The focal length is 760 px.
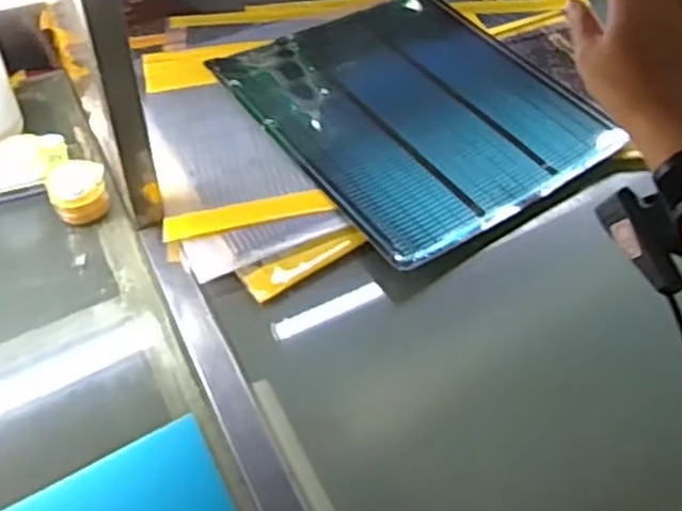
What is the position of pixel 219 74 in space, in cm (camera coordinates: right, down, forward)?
(-14.7, -22.7, 93.5)

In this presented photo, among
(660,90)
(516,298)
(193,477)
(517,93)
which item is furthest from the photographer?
(517,93)

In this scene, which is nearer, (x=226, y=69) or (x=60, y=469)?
(x=60, y=469)

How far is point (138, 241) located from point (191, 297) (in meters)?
0.087

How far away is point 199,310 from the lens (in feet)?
2.381

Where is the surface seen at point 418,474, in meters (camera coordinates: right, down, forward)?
(0.087, 0.223, 0.849)

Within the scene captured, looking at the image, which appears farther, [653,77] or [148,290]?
[148,290]

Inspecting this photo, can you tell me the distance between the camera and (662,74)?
47.3 centimetres

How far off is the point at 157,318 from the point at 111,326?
0.127ft

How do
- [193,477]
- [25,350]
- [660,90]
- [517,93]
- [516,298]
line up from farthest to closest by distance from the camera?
[517,93]
[516,298]
[25,350]
[193,477]
[660,90]

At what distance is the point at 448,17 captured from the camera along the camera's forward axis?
1.009 metres

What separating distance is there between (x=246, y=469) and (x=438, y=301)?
0.306m

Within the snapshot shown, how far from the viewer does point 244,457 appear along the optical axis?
2.087 ft

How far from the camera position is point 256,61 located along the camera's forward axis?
3.159 ft

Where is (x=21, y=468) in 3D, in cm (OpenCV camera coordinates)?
(-23.9, 15.5, 65.2)

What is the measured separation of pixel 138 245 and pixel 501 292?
14.85 inches

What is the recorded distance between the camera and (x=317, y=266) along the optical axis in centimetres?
76.1

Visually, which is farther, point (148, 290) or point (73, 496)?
point (148, 290)

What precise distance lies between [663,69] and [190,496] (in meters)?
0.465

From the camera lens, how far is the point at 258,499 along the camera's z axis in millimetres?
613

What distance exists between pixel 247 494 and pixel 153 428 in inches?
3.97

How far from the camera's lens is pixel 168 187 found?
2.629 feet

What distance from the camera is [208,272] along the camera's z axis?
743 millimetres
